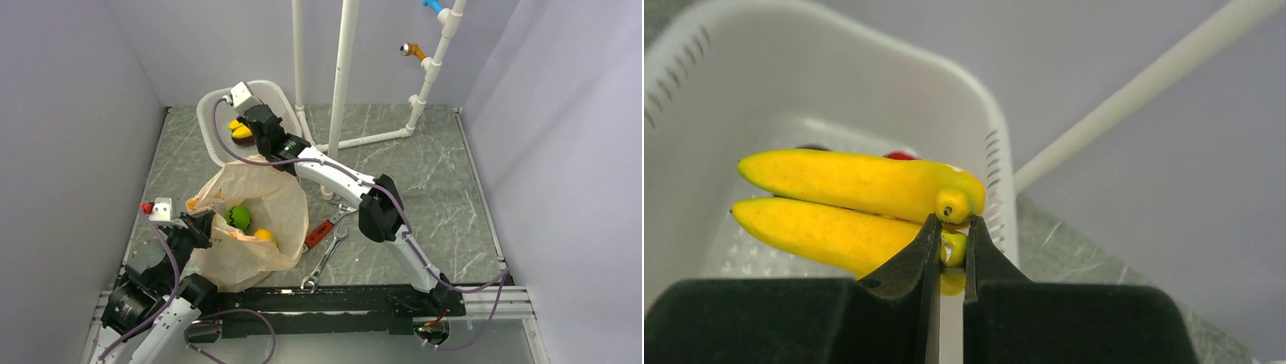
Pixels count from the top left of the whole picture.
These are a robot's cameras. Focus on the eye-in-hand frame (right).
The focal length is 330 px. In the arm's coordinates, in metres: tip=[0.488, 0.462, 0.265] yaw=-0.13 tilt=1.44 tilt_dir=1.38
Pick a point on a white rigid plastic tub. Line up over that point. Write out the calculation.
White rigid plastic tub: pixel (871, 68)
Where the gripper would land: (958, 221)
Error right in the picture ≈ -0.052 m
Error up in the picture ≈ 0.229 m
Picture right, in the arm's axes = (cos(yaw), sin(yaw)) = (cos(-0.13), sin(-0.13)) = (0.992, -0.130)
Picture up, in the arm's axes = (-sin(yaw), cos(yaw)) = (0.130, 0.992)
Move = error right · picture right + error up · picture up = -0.052 · (0.992, -0.130) + 0.229 · (0.130, 0.992) = (-0.022, 0.234) m
Goal = tip + move = (0.488, 0.462) + (-0.022, 0.234) = (0.466, 0.696) m
Distance to move = √((-0.022)² + 0.234²) = 0.235 m
Already lined up (within 0.02 m)? 0.235 ≥ 0.02, so no
